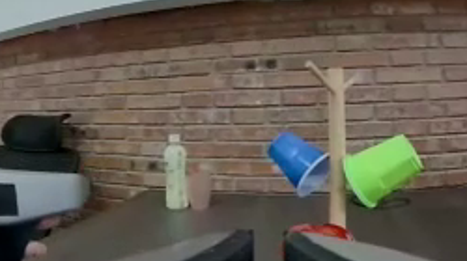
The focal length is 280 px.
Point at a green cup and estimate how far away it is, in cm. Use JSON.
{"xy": [378, 170], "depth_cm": 30.4}
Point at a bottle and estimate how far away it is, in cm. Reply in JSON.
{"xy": [174, 153], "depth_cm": 78.9}
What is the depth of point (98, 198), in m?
1.037
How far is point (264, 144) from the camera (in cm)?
94.3
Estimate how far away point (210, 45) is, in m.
1.001
